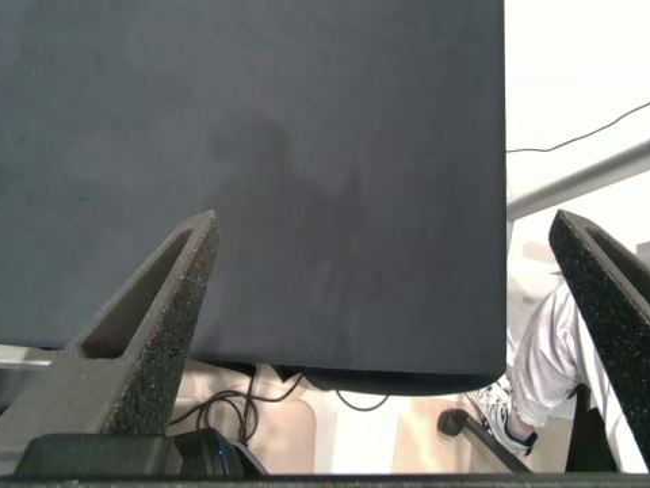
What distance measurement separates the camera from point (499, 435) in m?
1.10

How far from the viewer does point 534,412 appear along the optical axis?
1.02 meters

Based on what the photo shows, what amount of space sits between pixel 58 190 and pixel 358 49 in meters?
0.28

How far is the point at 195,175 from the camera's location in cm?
35.6

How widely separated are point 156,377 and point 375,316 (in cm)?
29.8

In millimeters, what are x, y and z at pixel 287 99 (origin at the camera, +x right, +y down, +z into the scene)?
(-32, -127, 388)

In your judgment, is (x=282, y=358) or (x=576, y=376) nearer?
(x=282, y=358)

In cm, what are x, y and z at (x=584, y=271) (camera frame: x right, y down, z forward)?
(6.4, 0.7, 10.5)

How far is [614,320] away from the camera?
9.3 cm

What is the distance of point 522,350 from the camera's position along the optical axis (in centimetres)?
97.2

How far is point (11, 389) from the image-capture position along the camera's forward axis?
742 mm

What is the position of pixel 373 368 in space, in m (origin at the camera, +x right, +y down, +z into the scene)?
(0.040, 0.102, 0.362)

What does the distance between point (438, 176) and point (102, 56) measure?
0.989 feet

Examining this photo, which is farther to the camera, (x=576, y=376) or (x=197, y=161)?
(x=576, y=376)

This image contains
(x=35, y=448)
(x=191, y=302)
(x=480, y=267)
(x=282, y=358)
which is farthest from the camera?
(x=480, y=267)

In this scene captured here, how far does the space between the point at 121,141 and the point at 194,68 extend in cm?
8.7

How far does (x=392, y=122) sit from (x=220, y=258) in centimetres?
20.1

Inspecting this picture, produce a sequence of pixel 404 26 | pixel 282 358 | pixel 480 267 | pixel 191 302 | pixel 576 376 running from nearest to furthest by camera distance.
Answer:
pixel 191 302 < pixel 282 358 < pixel 480 267 < pixel 404 26 < pixel 576 376

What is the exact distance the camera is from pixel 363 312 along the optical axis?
0.37 meters

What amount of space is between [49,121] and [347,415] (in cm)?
98.4

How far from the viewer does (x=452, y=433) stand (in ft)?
3.74

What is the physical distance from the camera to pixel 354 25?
1.379 feet

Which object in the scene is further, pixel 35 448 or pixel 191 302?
pixel 191 302
